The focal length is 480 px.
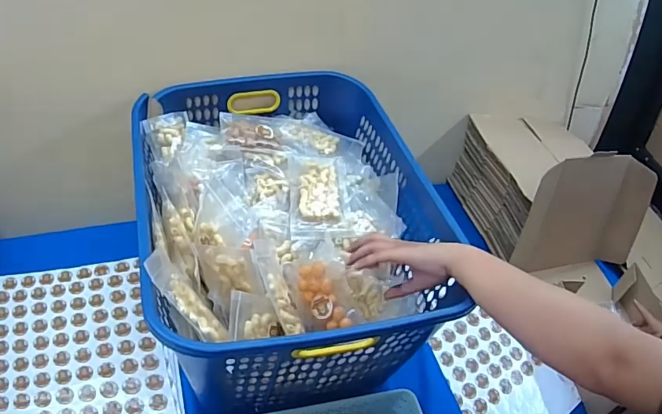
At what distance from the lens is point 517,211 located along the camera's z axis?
3.579 feet

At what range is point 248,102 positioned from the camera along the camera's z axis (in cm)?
89.0

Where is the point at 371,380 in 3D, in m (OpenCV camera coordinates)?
(0.075, 0.264, 0.719)

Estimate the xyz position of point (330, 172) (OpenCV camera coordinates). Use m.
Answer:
(0.000, -0.058, 0.811)

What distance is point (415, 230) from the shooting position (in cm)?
78.7

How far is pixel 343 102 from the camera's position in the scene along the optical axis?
931 millimetres

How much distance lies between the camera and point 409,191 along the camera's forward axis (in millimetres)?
791

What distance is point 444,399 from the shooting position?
81.5 cm

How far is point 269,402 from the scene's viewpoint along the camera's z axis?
0.681 meters

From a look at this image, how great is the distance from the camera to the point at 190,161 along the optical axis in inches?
30.69

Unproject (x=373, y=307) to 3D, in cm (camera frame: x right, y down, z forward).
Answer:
(6.8, 14.7, 71.3)

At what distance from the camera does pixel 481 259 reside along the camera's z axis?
1.831 ft
